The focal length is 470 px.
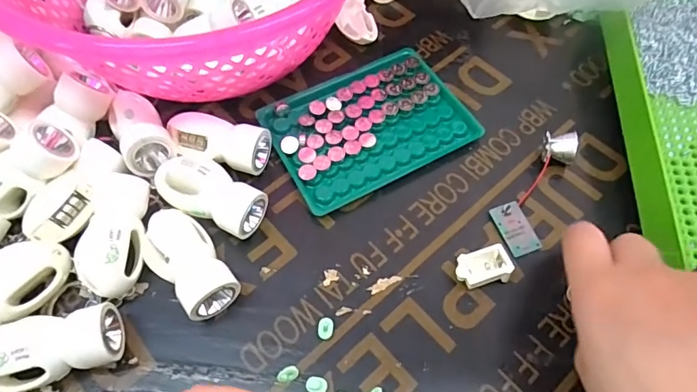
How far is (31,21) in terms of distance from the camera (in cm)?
26.4

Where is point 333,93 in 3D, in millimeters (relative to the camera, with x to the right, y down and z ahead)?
(-11, -72, 330)

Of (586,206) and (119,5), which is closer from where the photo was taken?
(586,206)

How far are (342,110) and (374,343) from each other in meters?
0.155

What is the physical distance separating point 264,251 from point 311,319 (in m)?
0.051

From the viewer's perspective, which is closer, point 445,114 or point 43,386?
point 43,386

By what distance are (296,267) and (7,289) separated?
14.9 cm

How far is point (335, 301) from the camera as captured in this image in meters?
0.265

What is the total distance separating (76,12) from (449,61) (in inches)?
11.05

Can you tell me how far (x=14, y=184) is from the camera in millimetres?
266

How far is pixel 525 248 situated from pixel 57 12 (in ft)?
1.148

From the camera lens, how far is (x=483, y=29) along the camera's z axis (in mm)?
378

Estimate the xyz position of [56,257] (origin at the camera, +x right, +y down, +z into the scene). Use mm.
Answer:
(-159, 34, 257)

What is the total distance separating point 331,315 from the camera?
0.853 ft

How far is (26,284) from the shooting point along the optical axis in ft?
0.810

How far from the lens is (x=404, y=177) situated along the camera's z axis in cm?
30.5

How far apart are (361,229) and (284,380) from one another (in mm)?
97

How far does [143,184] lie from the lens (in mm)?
282

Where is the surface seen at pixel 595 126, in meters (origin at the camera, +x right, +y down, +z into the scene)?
(0.169, -0.048, 0.323)

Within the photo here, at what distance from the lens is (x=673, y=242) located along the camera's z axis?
0.244 m

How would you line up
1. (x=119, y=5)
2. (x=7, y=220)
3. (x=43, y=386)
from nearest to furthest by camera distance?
1. (x=43, y=386)
2. (x=7, y=220)
3. (x=119, y=5)

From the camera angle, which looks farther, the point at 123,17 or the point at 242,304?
the point at 123,17

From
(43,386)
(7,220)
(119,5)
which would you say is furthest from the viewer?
(119,5)
